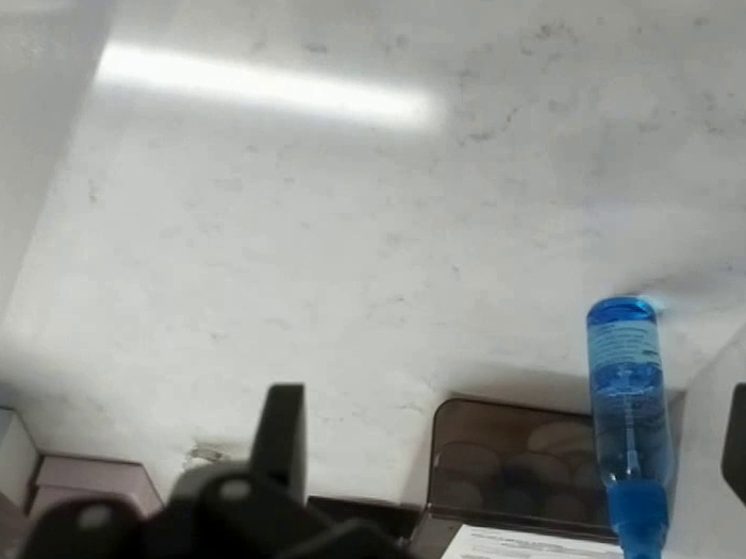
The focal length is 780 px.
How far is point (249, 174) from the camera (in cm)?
31.1
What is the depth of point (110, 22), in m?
0.258
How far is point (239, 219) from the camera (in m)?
0.333
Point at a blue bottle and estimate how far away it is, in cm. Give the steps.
Pixel: (632, 437)
Edge pixels: (596, 446), (670, 437)
Span in pixels = √((670 − 596)² + (446 − 437)²) = 75 px
Physical span ≈ 3.1 cm
Depth = focal length × physical span ÷ span in pixels = 780 × 3.1 ÷ 75 = 32.2 cm
